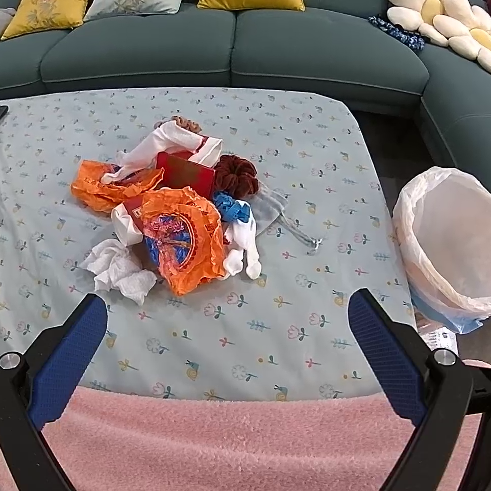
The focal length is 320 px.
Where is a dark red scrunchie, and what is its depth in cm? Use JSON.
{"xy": [236, 174], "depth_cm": 43.4}
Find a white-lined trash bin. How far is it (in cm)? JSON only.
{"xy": [462, 250], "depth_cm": 49.6}
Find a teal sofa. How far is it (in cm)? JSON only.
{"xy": [224, 41], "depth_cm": 95.8}
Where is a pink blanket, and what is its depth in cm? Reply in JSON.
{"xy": [224, 459], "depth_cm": 20.6}
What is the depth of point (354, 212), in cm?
44.0
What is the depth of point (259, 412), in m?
0.25
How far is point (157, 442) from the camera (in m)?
0.22
